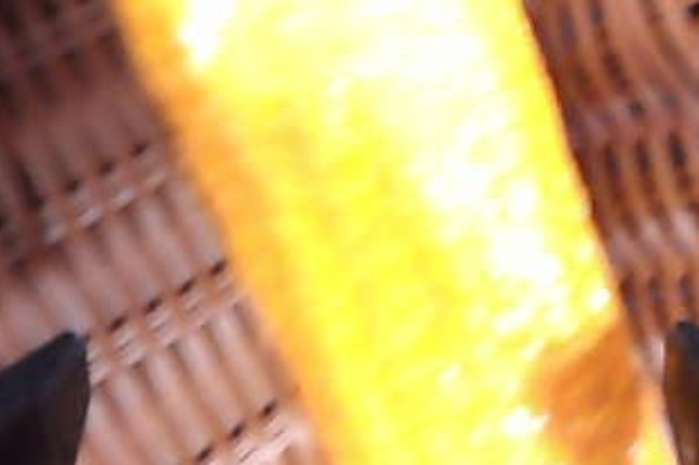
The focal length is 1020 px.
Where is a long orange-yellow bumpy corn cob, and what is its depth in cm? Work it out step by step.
Pixel: (397, 269)
Edge pixels: (257, 307), (575, 166)
Apparent span = √((575 − 257)² + (307 − 166)²) = 348 px
Real span ≈ 4.3 cm
Distance from the camera = focal length × real span / apparent span = 1020 × 4.3 / 348 = 12.6 cm
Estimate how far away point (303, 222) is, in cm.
11.8
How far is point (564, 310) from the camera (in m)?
0.12
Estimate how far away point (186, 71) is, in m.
0.12
